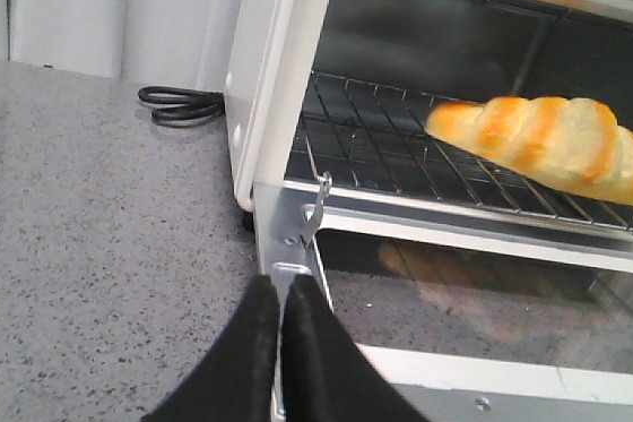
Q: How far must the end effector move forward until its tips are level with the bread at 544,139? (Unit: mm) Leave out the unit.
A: 209
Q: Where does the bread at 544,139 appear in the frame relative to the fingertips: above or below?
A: above
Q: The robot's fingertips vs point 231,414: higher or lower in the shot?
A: higher
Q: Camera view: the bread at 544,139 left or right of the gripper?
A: right
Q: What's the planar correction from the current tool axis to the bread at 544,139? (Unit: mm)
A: right: 154, then down: 33
